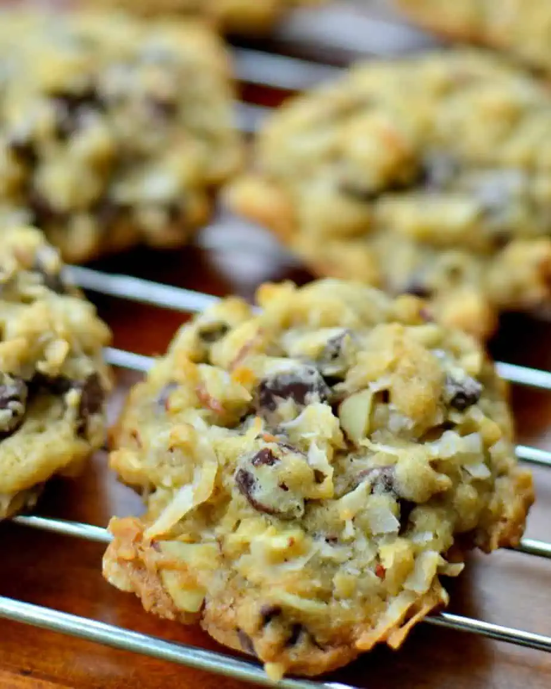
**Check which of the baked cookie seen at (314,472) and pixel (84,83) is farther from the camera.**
pixel (84,83)

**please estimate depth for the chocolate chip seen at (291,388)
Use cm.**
20.7

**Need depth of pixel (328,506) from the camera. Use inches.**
7.8

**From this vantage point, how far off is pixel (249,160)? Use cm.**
28.6

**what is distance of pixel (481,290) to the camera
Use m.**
0.248

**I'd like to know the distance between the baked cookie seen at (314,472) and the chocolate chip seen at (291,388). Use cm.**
1.5

